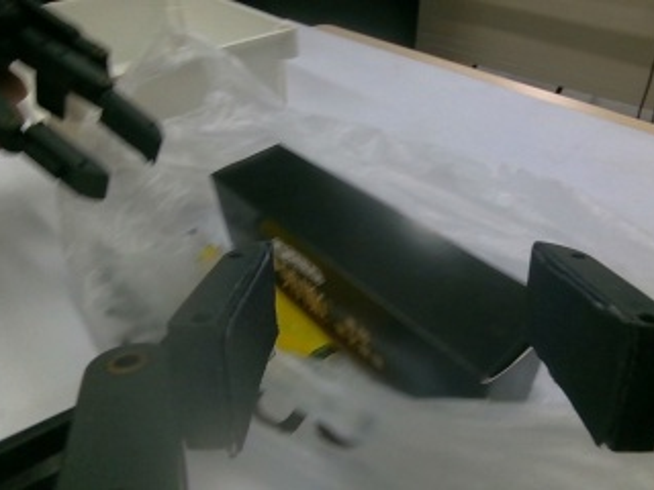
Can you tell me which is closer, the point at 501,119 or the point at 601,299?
the point at 601,299

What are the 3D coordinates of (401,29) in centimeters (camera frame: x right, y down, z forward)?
(23.1, -66.1, 134.2)

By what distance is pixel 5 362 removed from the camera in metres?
0.237

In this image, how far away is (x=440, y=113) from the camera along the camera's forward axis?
405 millimetres

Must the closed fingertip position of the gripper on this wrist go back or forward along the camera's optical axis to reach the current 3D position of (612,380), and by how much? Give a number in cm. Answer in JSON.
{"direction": "back", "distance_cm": 4.4}

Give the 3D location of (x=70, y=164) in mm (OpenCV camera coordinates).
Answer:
(-121, -38, 219)

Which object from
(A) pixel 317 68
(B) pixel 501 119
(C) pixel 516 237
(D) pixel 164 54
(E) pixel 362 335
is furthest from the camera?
(A) pixel 317 68

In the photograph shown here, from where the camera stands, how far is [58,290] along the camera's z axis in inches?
10.71

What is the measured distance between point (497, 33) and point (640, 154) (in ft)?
4.341

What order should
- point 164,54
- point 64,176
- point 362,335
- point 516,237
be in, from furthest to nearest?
point 164,54
point 516,237
point 64,176
point 362,335

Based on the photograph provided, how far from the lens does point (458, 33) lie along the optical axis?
1533mm

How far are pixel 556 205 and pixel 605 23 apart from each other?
1.275 metres

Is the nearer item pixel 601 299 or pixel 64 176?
pixel 601 299

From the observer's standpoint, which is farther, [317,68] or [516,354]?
[317,68]

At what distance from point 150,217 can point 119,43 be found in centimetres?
38.5

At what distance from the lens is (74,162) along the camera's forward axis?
21.9 centimetres

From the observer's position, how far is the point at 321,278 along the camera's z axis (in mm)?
193

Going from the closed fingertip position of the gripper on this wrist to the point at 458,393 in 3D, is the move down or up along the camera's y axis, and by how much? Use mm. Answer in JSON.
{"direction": "down", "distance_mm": 44}

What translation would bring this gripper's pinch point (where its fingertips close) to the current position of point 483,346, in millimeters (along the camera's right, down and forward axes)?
(36, 28, 36)

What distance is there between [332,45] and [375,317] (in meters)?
0.490

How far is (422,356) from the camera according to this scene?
0.156 m

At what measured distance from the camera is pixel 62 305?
0.263 metres

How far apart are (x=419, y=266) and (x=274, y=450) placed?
0.320 ft

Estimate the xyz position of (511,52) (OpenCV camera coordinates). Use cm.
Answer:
(62.1, -64.8, 143.7)

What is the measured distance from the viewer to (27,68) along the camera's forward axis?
0.250 metres

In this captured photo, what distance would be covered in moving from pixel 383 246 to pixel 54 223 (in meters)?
0.254

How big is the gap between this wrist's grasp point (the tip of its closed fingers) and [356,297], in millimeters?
67
